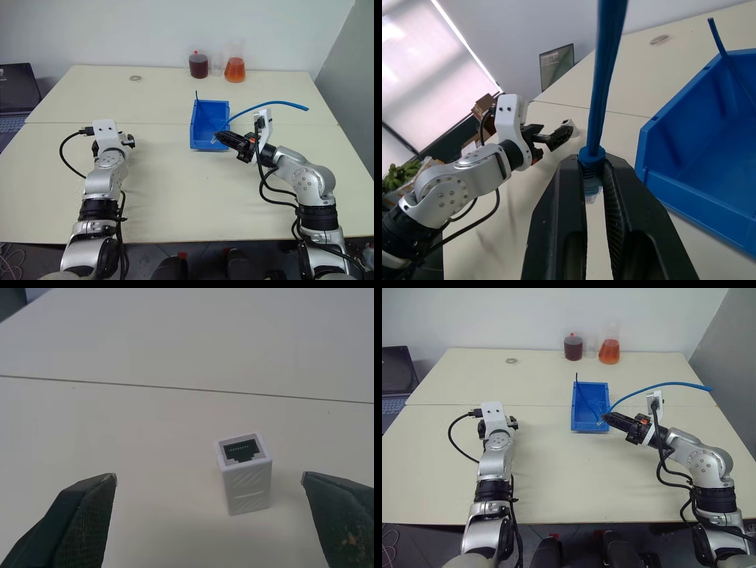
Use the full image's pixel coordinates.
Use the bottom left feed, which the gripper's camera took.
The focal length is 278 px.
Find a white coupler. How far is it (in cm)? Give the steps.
Pixel: (244, 474)
Endpoints: (222, 478), (271, 468)
Size in the image = sqrt((271 - 222)**2 + (478 - 468)**2) = 50 px
True size ~ 2.2 cm
Depth = focal length * true size / size in the image = 278 * 2.2 / 50 = 12.2 cm
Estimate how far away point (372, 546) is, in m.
0.064
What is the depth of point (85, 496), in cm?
7.4
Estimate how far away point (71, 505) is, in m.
0.069
